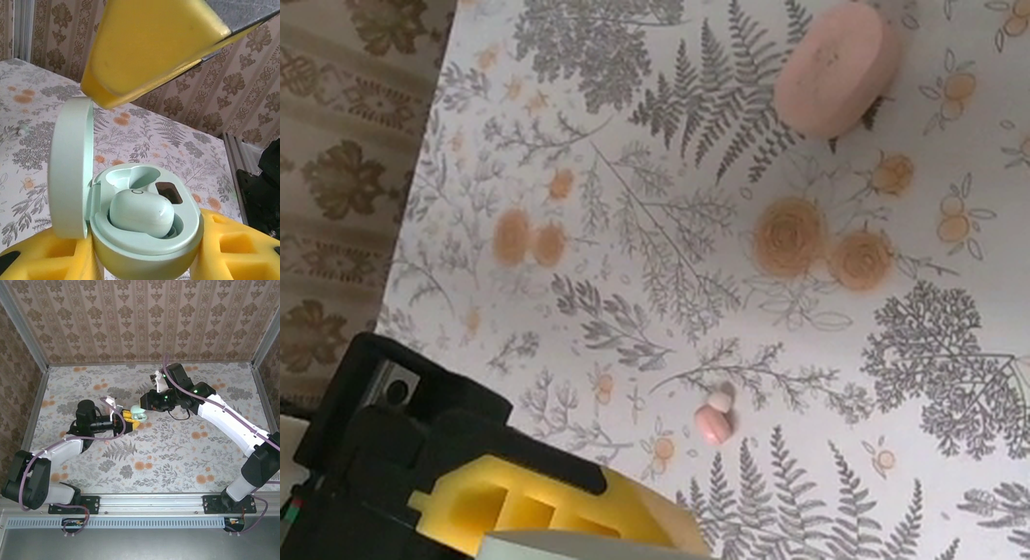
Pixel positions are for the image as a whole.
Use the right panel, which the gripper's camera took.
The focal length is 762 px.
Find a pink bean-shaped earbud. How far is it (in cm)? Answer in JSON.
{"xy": [712, 419], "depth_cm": 38.0}
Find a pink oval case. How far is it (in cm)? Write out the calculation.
Location: (838, 65)
Opposite edges: (799, 44), (877, 98)
Size in pixels = √((877 - 799)² + (98 - 44)²) = 95 px
Real size ≈ 4.3 cm
Depth = focal length × real size / size in pixels = 762 × 4.3 / 95 = 34.5 cm
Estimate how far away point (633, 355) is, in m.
0.43
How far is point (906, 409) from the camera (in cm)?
32.6
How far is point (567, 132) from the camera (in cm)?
48.5
